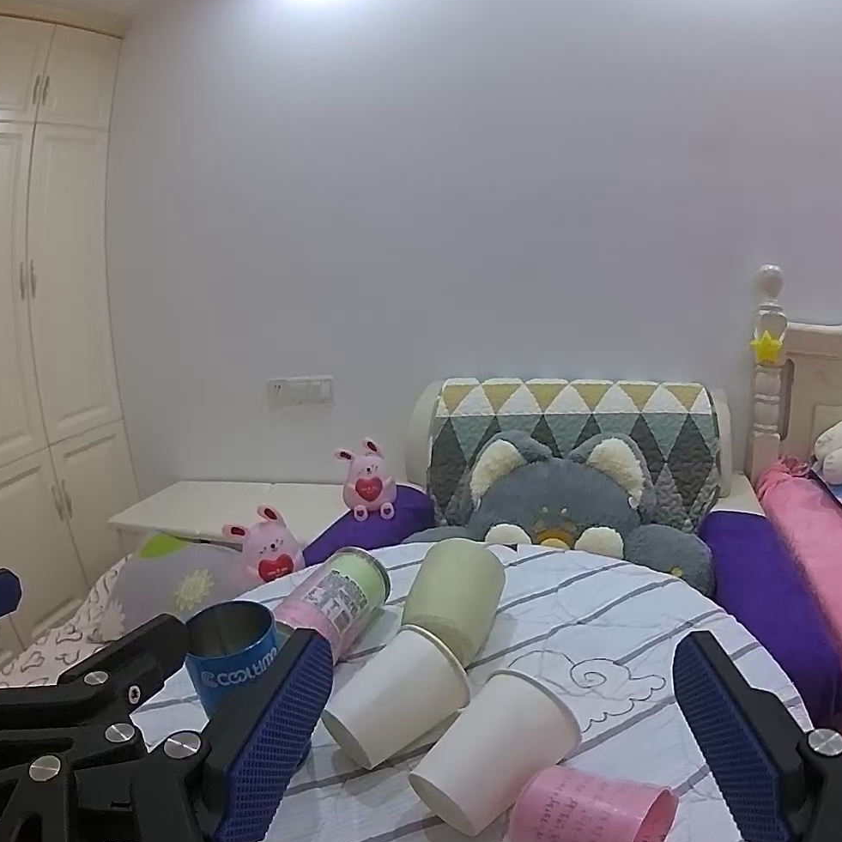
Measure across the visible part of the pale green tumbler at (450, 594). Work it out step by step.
True span ≈ 7.3 cm
Endpoints: (414, 579), (495, 614)
Span in the image = √((495 - 414)² + (614 - 579)²) = 88 px
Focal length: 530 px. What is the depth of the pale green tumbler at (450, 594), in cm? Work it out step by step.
Distance = focal length × true span / span in the image = 530 × 7.3 / 88 = 44.0 cm
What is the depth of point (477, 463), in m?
1.139
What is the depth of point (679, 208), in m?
1.071
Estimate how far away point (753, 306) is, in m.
1.113
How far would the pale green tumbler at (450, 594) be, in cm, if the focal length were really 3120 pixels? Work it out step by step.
Distance = focal length × true span / span in the image = 3120 × 7.3 / 88 = 258.8 cm
